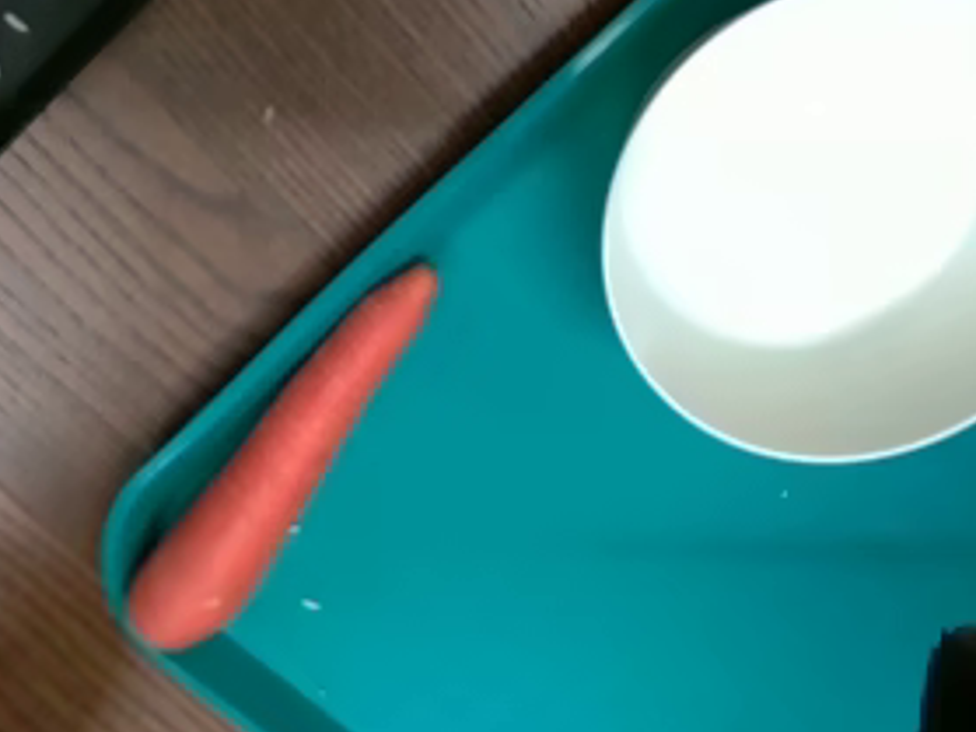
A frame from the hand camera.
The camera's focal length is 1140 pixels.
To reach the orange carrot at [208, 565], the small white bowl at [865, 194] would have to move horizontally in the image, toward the left.
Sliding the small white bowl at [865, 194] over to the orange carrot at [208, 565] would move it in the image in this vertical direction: down.
